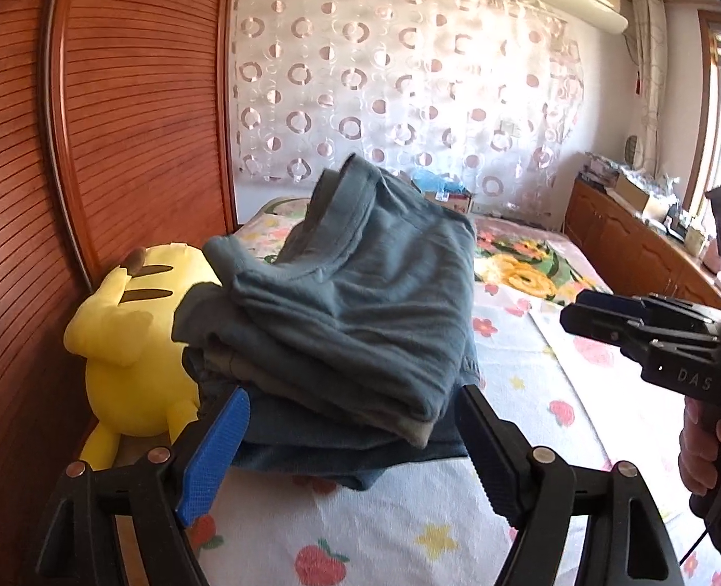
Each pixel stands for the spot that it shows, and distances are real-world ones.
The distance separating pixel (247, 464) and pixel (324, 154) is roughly 195.4 cm.
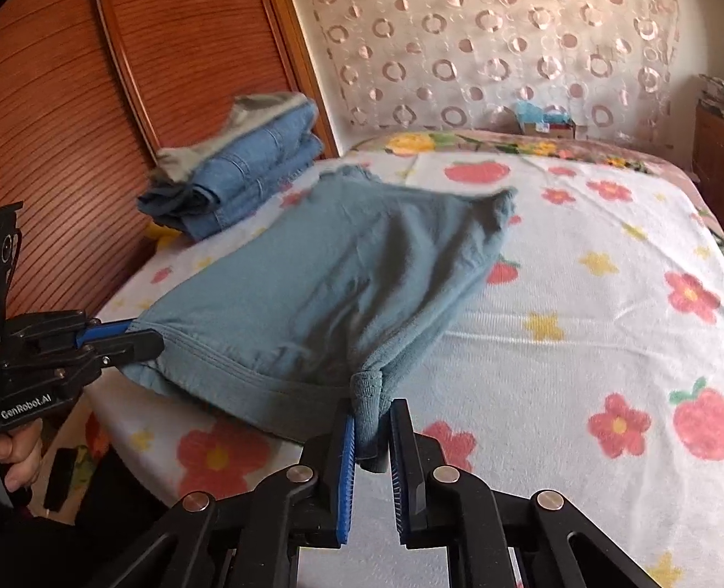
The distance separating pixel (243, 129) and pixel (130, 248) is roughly 61.7 cm.
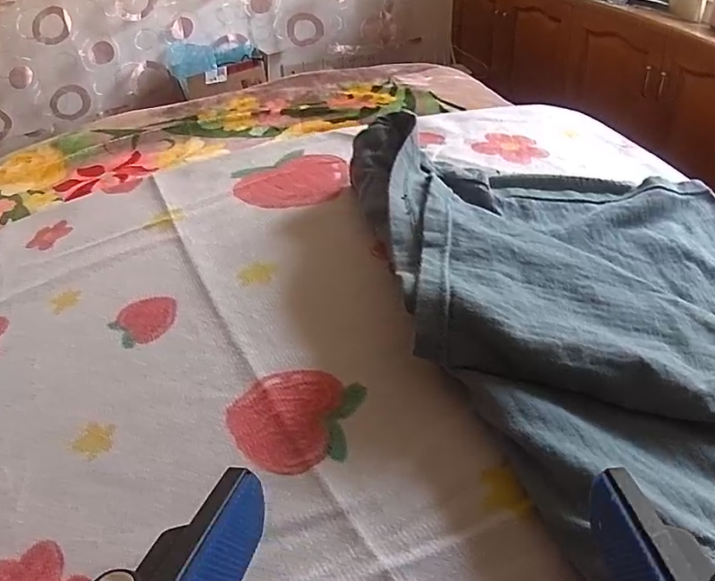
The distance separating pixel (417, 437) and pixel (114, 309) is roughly 16.4 cm.
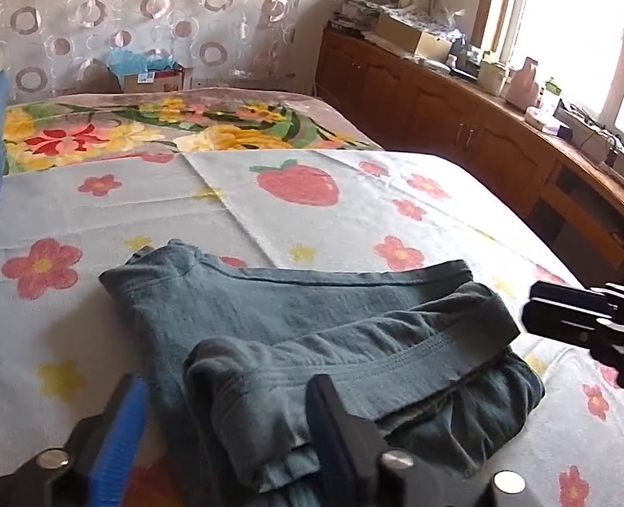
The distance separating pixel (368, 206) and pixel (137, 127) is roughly 89.3 cm.
